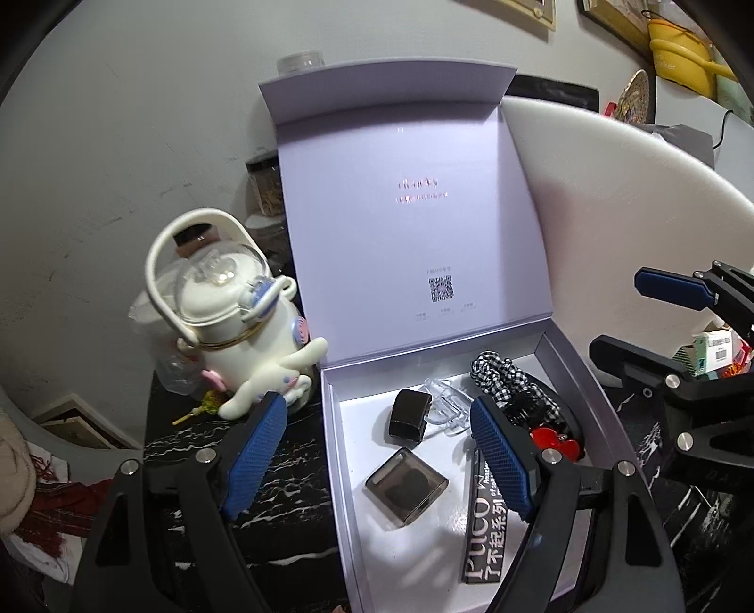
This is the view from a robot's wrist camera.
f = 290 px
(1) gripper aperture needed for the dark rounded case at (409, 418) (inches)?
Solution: It measures about 1.0 in.
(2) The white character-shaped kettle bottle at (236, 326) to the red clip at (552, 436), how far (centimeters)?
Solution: The distance is about 24.6 cm.
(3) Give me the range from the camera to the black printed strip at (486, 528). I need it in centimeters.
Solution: Maybe 15.7 cm.
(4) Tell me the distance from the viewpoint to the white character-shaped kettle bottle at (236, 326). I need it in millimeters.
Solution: I'd say 177 mm.
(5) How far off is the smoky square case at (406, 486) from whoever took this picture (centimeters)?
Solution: Depth: 18.1 cm.
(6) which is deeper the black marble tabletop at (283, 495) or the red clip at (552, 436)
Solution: The black marble tabletop is further.
